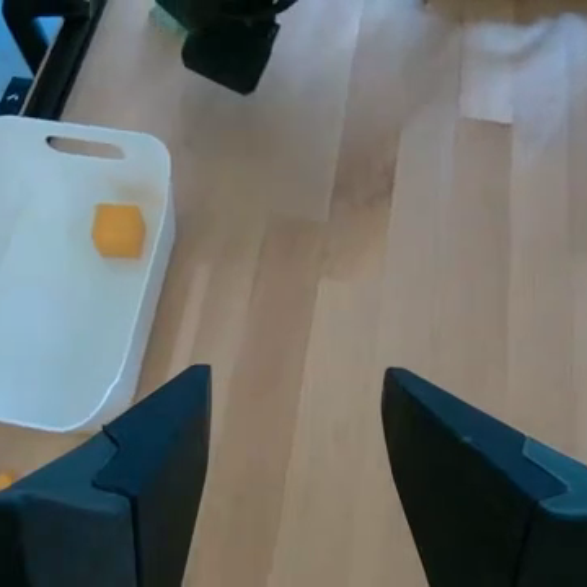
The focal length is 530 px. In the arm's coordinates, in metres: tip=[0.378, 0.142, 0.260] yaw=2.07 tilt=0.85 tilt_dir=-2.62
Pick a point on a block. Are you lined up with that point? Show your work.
Block: at (118, 233)
Spot straight below the gripper: (281, 525)
Gap right in the picture ≈ -0.115 m
Gap up in the picture ≈ 0.196 m
Picture right, in the arm's axes = (cos(yaw), sin(yaw)) = (cos(2.07), sin(2.07)) = (-0.479, 0.878)
Picture up, in the arm's axes = (-sin(yaw), cos(yaw)) = (-0.878, -0.479)
Move = gap right · picture right + gap up · picture up = -0.115 · (-0.479, 0.878) + 0.196 · (-0.878, -0.479) = (-0.117, -0.195) m
New position = tip + move = (0.378, 0.142) + (-0.117, -0.195) = (0.261, -0.053) m
Distance to move = √((-0.117)² + (-0.195)²) = 0.227 m
Lined up (within 0.02 m)? 0.227 ≥ 0.02, so no
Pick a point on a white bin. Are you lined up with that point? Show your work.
White bin: at (12, 336)
Spot straight below the gripper: (281, 525)
Gap right in the picture ≈ -0.195 m
Gap up in the picture ≈ 0.129 m
Picture right, in the arm's axes = (cos(yaw), sin(yaw)) = (cos(2.07), sin(2.07)) = (-0.479, 0.878)
Picture up, in the arm's axes = (-sin(yaw), cos(yaw)) = (-0.878, -0.479)
Move = gap right · picture right + gap up · picture up = -0.195 · (-0.479, 0.878) + 0.129 · (-0.878, -0.479) = (-0.020, -0.233) m
New position = tip + move = (0.378, 0.142) + (-0.020, -0.233) = (0.358, -0.091) m
Distance to move = √((-0.020)² + (-0.233)²) = 0.234 m
Lined up (within 0.02 m)? 0.234 ≥ 0.02, so no
